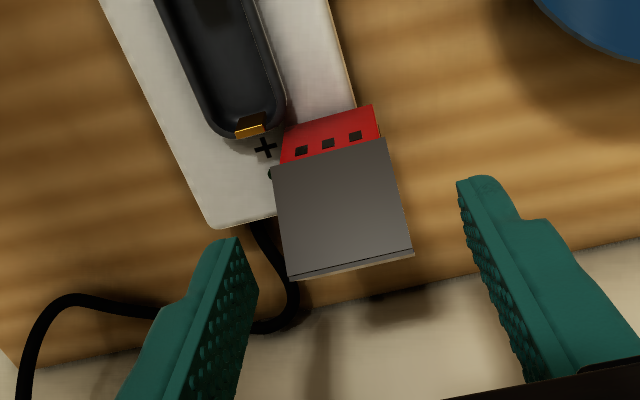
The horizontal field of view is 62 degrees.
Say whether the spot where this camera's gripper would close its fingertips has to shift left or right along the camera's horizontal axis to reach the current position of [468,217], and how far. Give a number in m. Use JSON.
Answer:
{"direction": "right", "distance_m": 0.026}

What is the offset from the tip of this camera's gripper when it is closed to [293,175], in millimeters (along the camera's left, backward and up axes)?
(17, -5, 18)

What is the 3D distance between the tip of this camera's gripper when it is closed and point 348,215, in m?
0.007

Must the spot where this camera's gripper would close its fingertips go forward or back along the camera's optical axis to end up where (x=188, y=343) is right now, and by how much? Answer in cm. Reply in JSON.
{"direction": "back", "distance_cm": 4.1}

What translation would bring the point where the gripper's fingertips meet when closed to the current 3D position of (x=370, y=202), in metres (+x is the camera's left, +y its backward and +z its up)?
(-0.005, 0.003, 0.010)

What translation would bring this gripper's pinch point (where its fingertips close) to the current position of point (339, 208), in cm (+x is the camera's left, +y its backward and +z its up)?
(0.4, 0.1, 0.9)

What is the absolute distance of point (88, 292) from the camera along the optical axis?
0.26 metres

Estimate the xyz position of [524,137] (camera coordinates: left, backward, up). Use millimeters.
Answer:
(-83, -216, 25)

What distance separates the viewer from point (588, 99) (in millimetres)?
208

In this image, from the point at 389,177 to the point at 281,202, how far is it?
0.105 feet

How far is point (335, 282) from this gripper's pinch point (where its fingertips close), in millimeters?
108

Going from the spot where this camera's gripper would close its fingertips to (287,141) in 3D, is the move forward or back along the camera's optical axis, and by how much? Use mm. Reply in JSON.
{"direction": "forward", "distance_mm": 26}

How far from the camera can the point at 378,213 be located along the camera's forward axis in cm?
14.8

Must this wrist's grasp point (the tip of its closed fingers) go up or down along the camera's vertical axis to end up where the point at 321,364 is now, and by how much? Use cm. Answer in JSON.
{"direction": "down", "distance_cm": 6.1}

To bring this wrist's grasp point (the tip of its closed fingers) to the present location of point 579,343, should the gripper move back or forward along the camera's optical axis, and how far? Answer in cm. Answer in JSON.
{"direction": "back", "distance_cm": 7.2}

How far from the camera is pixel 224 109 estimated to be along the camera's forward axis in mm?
184

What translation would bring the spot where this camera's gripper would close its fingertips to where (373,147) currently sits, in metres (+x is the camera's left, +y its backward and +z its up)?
(-0.006, -0.002, 0.026)

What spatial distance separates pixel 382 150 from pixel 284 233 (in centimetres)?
3.7

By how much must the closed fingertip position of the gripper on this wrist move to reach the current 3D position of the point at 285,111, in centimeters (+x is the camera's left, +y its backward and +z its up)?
(2.1, -2.5, 4.0)

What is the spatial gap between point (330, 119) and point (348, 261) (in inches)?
2.29
